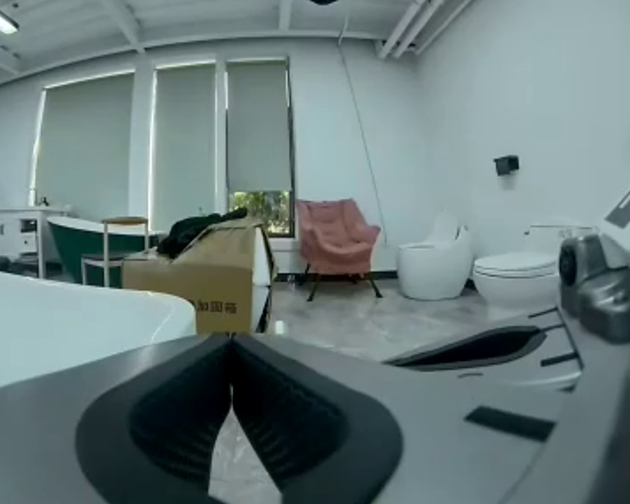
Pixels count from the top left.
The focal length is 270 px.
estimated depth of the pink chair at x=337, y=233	258 centimeters
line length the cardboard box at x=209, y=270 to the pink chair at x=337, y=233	153 centimeters
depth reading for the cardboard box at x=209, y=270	128 centimeters
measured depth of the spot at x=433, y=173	295 centimeters
